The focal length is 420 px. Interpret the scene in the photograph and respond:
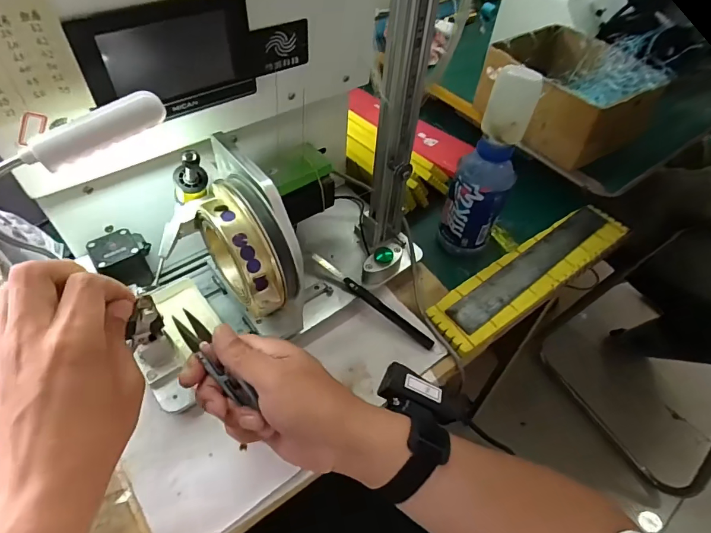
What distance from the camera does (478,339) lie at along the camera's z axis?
19.02 inches

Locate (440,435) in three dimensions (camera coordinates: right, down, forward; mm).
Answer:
(67, 133, 334)

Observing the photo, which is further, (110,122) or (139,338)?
(139,338)

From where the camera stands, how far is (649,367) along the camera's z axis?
1136 mm

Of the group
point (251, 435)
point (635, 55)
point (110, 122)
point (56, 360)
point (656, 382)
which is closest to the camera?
point (56, 360)

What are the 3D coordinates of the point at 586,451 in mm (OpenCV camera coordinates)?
(597, 479, 1096)

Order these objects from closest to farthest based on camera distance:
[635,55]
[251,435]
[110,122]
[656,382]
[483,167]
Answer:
[110,122]
[251,435]
[483,167]
[635,55]
[656,382]

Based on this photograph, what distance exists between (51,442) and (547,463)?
4.060ft

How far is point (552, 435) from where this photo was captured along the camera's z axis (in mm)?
1155

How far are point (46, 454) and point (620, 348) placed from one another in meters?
1.298

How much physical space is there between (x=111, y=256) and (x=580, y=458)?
1198 millimetres

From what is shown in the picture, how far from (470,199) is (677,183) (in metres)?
0.475

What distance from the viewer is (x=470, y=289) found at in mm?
524

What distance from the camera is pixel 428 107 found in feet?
2.603

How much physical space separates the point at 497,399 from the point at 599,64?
0.925m

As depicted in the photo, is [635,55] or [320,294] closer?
[320,294]

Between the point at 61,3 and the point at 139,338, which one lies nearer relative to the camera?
the point at 61,3

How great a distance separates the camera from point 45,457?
0.802 feet

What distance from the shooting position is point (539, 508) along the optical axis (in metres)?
0.350

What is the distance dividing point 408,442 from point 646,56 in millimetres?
589

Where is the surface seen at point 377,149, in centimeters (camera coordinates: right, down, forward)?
(2.4, -12.5, 45.6)

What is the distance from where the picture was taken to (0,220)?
1.371 ft

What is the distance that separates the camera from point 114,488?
38.0 cm
